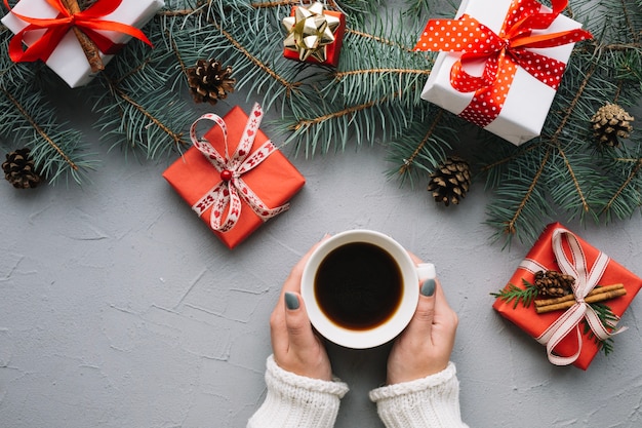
Question: distance camera the red gift box with patterned ribbon located at (234,176)
Measure in centimetres. A rough figure will do. Say it as you would aloud.
Answer: sixty-eight centimetres

Question: What would you say the width of the white ceramic mug is in centimetres? A rough figure will do. Say it as you would aloud.
Answer: eleven centimetres

Question: is the red gift box with patterned ribbon located at (234,176) over 6 centimetres wide
Answer: yes

Question: Along its longest axis, how long is the green sprig on gift box located at (532,295) in centimetres? A rough figure will do. Say it as you would aloud.
Answer: eleven centimetres

